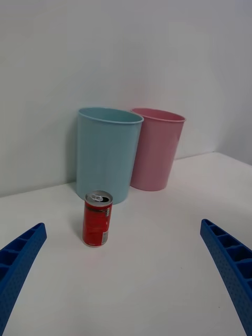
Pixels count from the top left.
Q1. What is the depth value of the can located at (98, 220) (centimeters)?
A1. 37.7 centimeters

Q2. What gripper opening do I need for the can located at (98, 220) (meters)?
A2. 0.048 meters

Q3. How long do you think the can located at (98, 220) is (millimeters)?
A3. 110 millimeters

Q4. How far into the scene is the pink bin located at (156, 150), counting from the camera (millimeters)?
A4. 578 millimeters

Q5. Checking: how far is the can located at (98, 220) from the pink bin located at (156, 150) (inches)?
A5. 11.2 inches

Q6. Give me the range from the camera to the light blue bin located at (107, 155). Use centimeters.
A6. 48.1 centimeters

